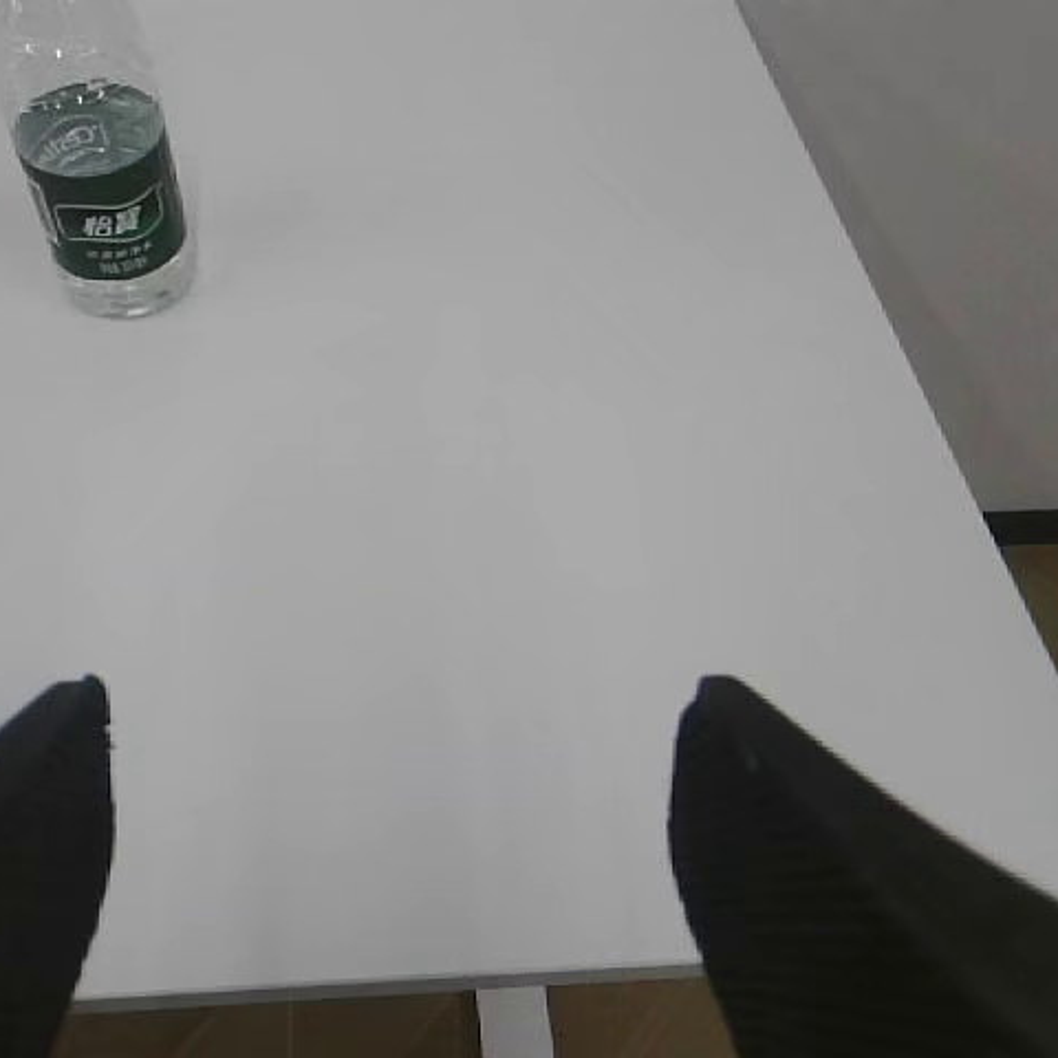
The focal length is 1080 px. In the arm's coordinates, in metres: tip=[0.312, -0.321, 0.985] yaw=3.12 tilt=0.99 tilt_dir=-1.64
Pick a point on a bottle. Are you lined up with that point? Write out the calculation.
Bottle: pixel (71, 65)
Spot straight below the gripper: (315, 1004)
Error right in the picture ≈ -0.096 m
Error up in the picture ≈ 0.295 m
Picture right, in the arm's axes = (cos(yaw), sin(yaw)) = (cos(3.12), sin(3.12)) = (-1.000, 0.022)
Picture up, in the arm's axes = (-sin(yaw), cos(yaw)) = (-0.022, -1.000)
Move = error right * picture right + error up * picture up = -0.096 * (-1.000, 0.022) + 0.295 * (-0.022, -1.000) = (0.090, -0.297) m
Goal = tip + move = (0.312, -0.321) + (0.090, -0.297) = (0.402, -0.618) m
Distance to move = sqrt(0.090^2 + (-0.297)^2) = 0.310 m
Lined up (within 0.02 m)? 0.310 >= 0.02, so no
